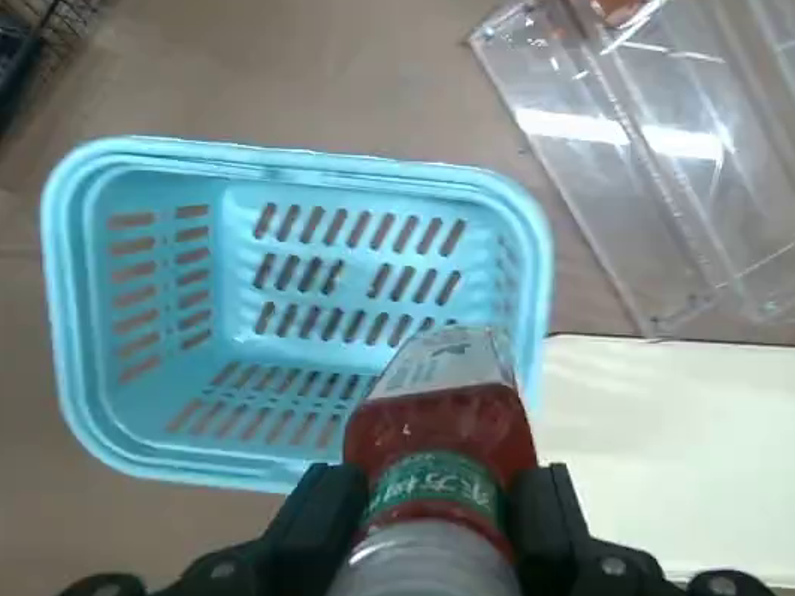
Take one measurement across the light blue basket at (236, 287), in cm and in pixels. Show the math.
True size ≈ 23.2 cm
Opposite edges: (274, 491), (305, 152)
Size in the image = √((305 − 274)² + (491 − 152)²) = 340 px
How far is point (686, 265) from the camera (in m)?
0.532
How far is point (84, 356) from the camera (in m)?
0.388
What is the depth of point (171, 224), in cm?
46.0
